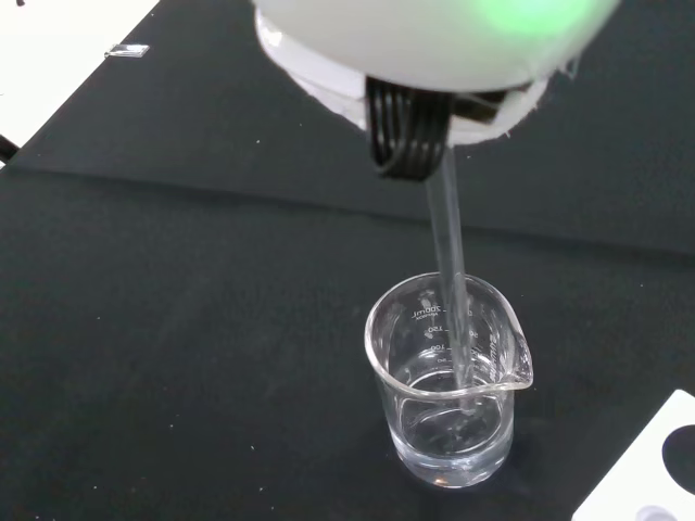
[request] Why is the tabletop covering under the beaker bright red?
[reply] It's black, not red.
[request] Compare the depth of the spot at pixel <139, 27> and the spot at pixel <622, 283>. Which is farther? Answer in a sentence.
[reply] The spot at pixel <139, 27> is further away.
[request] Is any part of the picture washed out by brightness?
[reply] Yes, the white area in the top left corner looks overexposed.
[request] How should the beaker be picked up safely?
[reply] Grip it gently around its sides and keep it upright, since it looks like breakable glass.
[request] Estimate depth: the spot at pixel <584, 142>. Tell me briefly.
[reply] 50.0 cm.
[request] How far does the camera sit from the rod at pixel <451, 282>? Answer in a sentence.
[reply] The rod at pixel <451, 282> sits about 31.6 cm away.
